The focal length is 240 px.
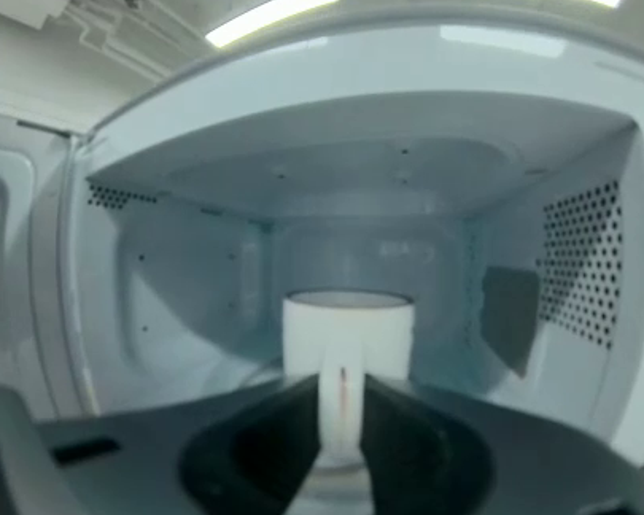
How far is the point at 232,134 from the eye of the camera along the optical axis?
0.092 meters

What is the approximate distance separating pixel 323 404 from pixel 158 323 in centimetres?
18.3

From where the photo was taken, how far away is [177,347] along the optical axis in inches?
8.42

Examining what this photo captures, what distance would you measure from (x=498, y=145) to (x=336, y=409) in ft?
0.445

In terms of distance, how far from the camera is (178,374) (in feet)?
0.658

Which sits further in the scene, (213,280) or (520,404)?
(213,280)

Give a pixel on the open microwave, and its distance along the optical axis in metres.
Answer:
[182, 256], 0.226 metres

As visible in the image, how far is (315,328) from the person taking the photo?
0.108 m

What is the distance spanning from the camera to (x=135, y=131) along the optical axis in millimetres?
101

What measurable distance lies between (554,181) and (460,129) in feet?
0.253

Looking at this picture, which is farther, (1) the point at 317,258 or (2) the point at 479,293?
(1) the point at 317,258

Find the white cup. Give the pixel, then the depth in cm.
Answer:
(347, 328), 10.4 cm

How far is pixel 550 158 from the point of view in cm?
7.8

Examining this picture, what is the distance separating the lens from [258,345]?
0.291 m

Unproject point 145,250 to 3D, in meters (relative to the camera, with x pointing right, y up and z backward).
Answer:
(-0.152, 0.006, -0.183)

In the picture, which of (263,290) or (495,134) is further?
(263,290)

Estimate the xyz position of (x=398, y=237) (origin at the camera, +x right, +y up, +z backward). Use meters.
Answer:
(0.101, 0.027, -0.305)

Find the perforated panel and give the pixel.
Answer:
[582, 256]

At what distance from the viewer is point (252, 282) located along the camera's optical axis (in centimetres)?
33.8

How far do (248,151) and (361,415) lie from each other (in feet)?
0.440
